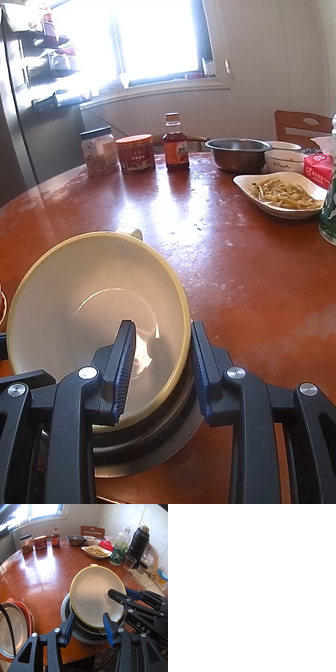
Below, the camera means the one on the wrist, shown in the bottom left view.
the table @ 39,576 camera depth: 10.9 inches
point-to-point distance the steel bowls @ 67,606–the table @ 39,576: 8.0 inches
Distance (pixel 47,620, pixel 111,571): 7.4 inches
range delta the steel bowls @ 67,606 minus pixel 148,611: 3.3 inches
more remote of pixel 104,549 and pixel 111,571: pixel 104,549
